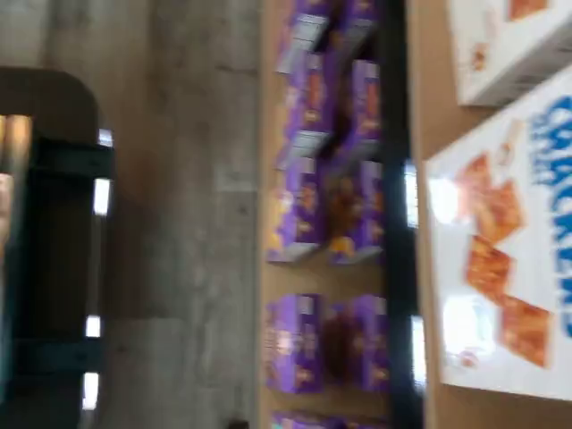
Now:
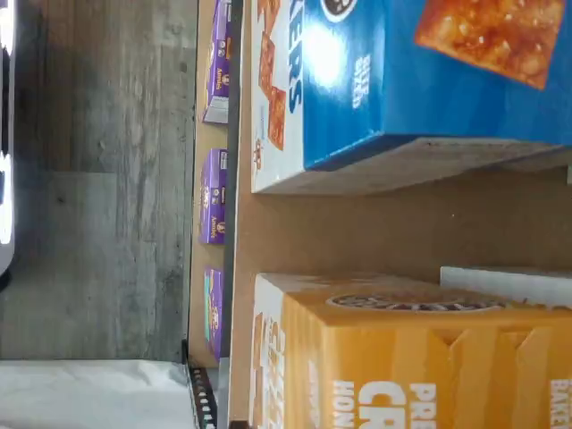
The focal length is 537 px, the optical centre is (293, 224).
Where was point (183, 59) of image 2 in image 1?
[243, 201]
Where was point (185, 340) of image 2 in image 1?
out of view
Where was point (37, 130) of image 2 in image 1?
[102, 279]
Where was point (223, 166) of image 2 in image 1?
[306, 311]
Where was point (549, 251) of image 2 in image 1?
out of view
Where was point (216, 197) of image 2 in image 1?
[297, 343]
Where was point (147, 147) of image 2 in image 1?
[210, 289]
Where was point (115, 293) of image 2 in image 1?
out of view
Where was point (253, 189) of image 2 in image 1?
[446, 381]
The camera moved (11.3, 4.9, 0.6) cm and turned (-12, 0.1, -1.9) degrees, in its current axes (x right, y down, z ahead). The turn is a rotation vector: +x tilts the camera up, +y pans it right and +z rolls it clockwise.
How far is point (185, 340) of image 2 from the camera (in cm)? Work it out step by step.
Same point in image 1: out of view, so can't triangulate
Depth by eye ≈ 102.3 cm
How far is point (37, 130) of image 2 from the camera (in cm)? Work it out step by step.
Same point in image 1: (102, 279)
Lens distortion: small
Without the rotation = (102, 279) rotated by (12, -0.1, 1.9) degrees = (101, 160)
Parallax in x = 101 - 37 = 64 px
Pixels from centre = 101 - 293 = -192 px
Depth = (focal length × move right - pixels from centre × move ahead) / parallax = (537 × 11.3 - (-192) × 0.6) / 64 = (6068.1 - (-115.2)) / 64 = 6183.3 / 64 = 96.6 cm
